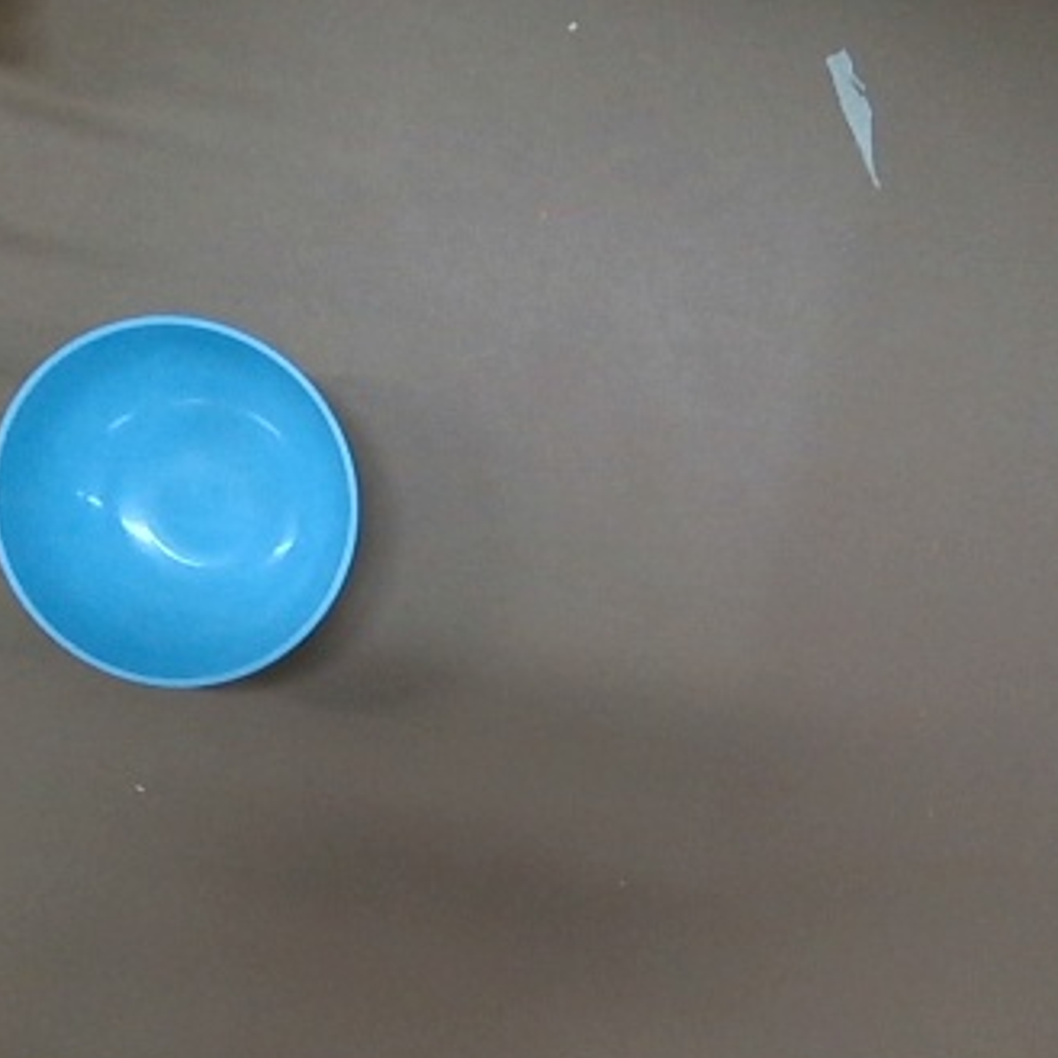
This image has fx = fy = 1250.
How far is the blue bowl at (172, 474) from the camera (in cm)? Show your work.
Physical size ≈ 13.6 cm
Edges: (39, 369), (305, 635)
Size in the image = √((305 - 39)² + (635 - 369)²) = 376 px
Distance from the camera = focal length × physical size / size in the image = 1250 × 13.6 / 376 = 45.2 cm
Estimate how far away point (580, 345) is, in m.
0.502
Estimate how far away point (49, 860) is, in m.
0.528
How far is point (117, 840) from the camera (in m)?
0.528
